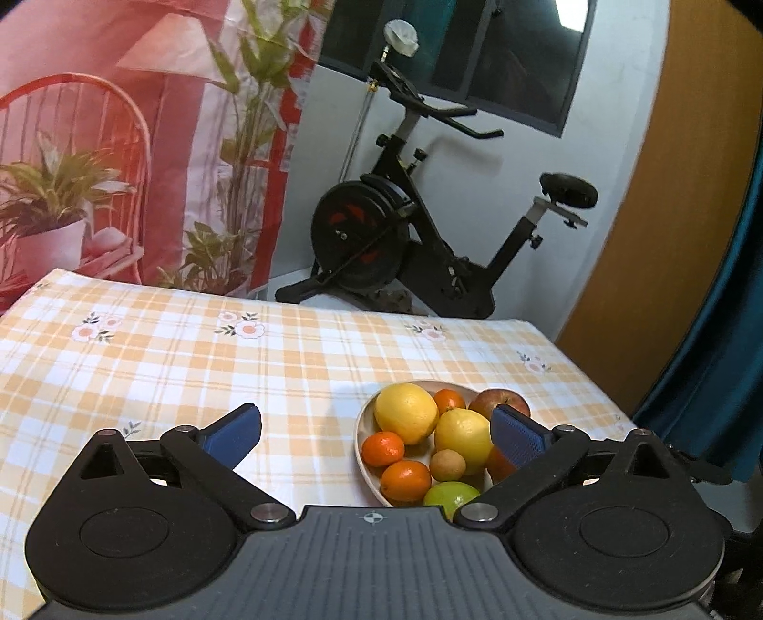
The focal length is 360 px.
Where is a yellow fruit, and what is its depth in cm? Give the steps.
Pixel: (406, 409)
Edge pixels: (378, 394), (433, 428)
Span in pixels = √((433 − 378)² + (428 − 394)²) = 65 px
True span ≈ 5.8 cm
Depth = focal length × true span / span in pixels = 360 × 5.8 / 65 = 32.1 cm
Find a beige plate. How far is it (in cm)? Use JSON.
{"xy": [366, 425], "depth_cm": 31.5}
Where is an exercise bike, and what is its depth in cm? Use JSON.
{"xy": [364, 248], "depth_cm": 140.2}
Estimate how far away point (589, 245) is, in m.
1.191
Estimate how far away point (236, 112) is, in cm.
66.3
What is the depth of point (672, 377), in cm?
67.2
